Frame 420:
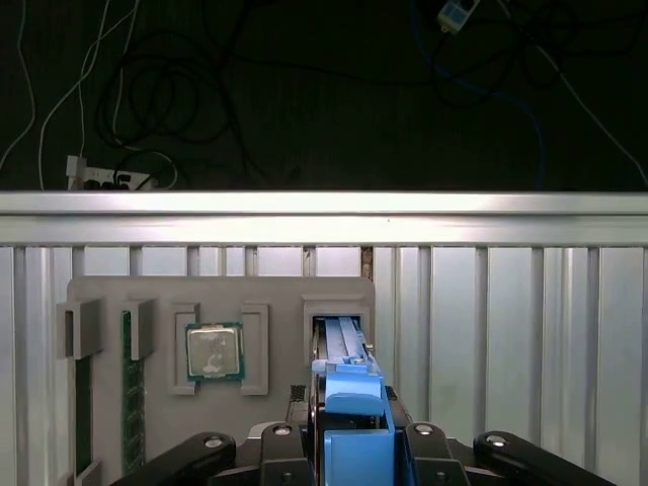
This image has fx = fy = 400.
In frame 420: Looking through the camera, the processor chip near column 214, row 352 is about 10 inches away.
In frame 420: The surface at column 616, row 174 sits 44 inches from the camera.
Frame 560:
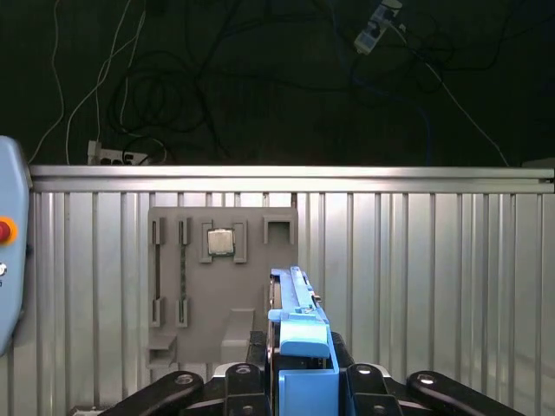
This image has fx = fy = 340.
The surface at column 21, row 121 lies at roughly 51 inches from the camera.
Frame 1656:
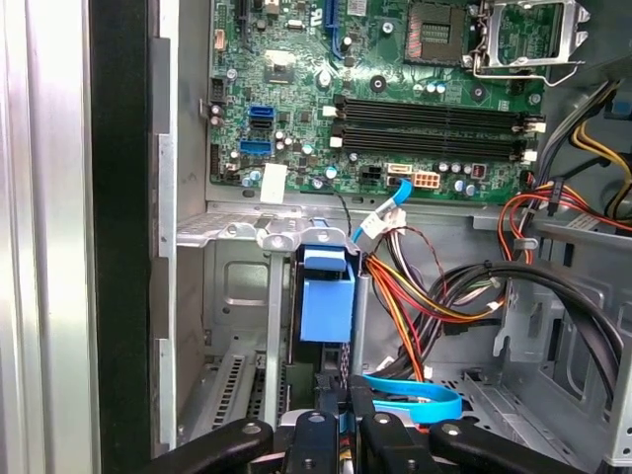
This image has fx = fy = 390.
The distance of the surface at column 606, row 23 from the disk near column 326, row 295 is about 10 inches.
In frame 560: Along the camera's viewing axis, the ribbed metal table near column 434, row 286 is 19 inches out.
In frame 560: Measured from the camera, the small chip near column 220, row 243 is 18 inches away.
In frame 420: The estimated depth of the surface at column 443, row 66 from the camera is 43 inches.
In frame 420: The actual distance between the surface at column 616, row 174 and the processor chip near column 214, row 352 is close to 50 inches.
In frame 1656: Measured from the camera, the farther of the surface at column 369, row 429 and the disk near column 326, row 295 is the disk near column 326, row 295.
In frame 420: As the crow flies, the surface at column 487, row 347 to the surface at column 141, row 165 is 42 inches.
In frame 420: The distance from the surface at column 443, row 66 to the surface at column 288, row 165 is 20 inches.
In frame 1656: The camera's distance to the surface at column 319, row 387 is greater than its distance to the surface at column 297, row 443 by 3 inches.
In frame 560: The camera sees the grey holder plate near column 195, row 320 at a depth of 19 inches.
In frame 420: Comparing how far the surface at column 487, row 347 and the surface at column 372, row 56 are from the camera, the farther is the surface at column 372, row 56.
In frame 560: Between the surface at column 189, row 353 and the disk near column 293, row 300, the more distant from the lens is the surface at column 189, row 353.
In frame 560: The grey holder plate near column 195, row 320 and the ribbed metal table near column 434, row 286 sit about 13 inches from each other.
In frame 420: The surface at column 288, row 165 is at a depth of 43 inches.
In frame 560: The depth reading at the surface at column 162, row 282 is 19 inches.
